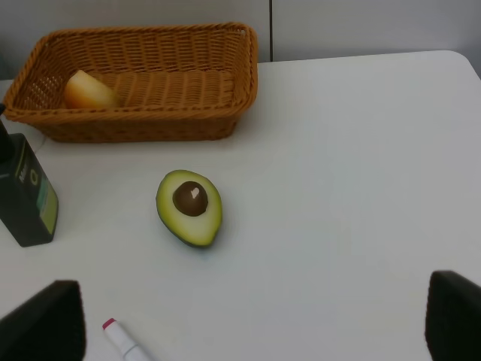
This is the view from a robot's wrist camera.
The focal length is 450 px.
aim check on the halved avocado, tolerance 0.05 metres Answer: nope
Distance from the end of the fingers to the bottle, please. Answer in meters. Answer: 0.365
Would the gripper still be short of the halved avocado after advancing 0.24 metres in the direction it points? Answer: yep
